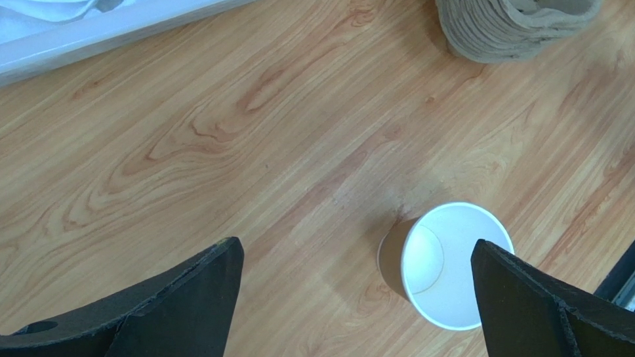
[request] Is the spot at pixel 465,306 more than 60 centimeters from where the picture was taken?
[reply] No
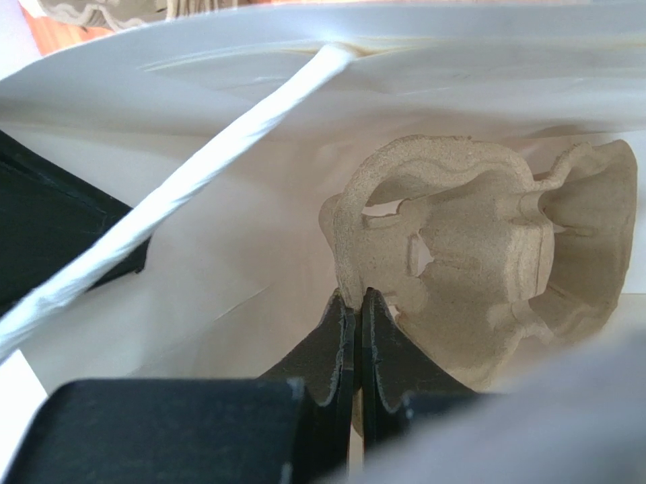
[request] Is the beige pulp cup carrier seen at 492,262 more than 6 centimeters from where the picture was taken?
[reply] Yes
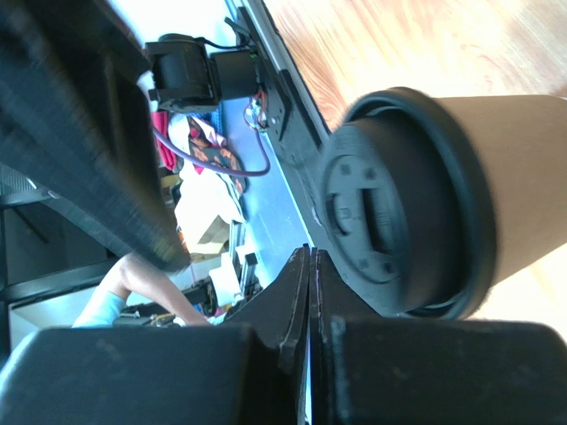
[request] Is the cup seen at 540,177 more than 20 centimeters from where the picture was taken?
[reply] No
